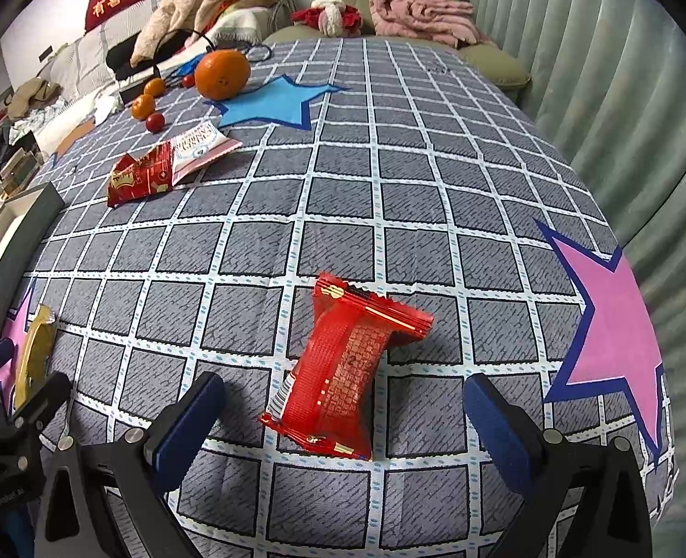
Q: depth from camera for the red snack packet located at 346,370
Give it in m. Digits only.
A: 0.088
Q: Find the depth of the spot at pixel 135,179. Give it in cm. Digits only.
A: 15.9
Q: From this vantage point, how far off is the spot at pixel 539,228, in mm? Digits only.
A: 157
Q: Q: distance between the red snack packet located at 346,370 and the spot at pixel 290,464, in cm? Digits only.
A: 4.7
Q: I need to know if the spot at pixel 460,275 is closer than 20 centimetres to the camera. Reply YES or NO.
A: YES
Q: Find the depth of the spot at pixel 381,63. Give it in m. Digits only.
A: 0.324
